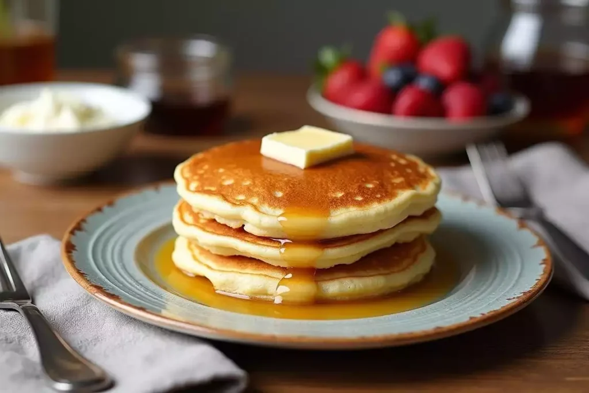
1. hey which is further back, the bowl of strawberries at (x=413, y=92) or the pancake at (x=306, y=191)
the bowl of strawberries
2. How far away does the glass of dark liquid at (x=179, y=82) sit from the point where this was shot, in inches?
32.9in
3. What's the camera's distance to the white bowl at (x=415, y=127), in inches?
29.6in
4. Please report the distance between the lens and the ceramic plate at (x=465, y=308). Give it in inches.
21.2in
5. Depth reading at point (x=29, y=313), in inches?
21.3in
6. Tell me the distance from the viewpoint to point (x=322, y=241). Give it in inches.
22.1in
7. Report the depth value at point (x=406, y=194). Give it in inches.
22.6in
